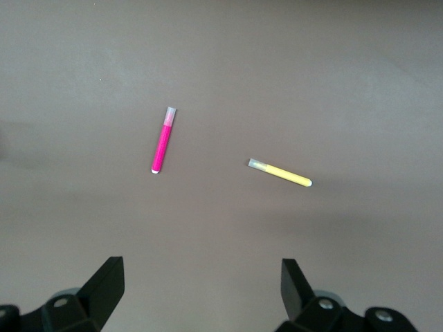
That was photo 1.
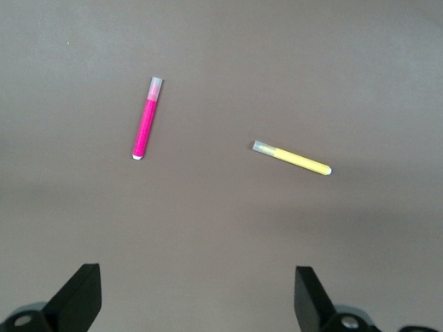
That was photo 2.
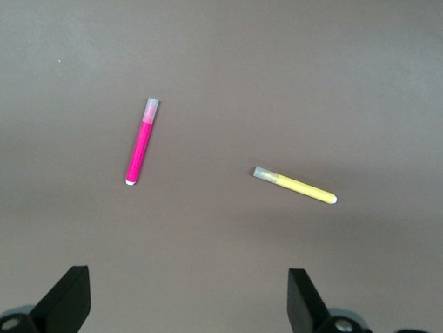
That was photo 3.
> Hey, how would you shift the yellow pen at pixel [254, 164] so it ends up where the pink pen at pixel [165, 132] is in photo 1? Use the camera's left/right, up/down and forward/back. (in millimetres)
174 mm left; 60 mm up; 16 mm back
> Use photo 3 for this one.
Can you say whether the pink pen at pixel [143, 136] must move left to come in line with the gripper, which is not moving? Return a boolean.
False
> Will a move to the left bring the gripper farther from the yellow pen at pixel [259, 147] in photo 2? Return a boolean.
True
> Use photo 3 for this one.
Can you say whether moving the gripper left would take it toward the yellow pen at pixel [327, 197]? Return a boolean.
False
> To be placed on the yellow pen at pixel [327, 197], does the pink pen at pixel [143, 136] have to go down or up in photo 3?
Down
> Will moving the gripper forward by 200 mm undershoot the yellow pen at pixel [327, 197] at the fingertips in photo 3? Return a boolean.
True
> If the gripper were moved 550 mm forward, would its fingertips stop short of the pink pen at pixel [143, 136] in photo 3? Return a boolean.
False
